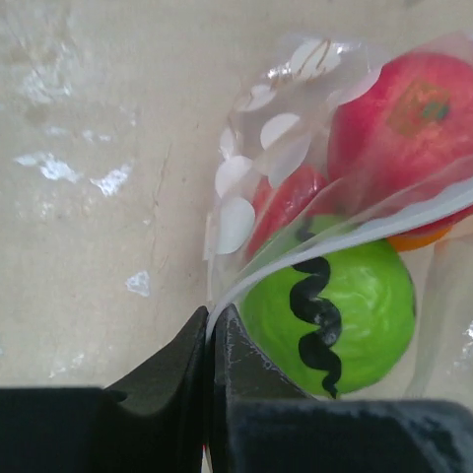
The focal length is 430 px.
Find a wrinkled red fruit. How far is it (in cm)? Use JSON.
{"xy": [429, 125], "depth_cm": 15.2}
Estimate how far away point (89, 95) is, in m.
0.270
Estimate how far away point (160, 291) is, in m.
0.288
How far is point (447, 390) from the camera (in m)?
0.328
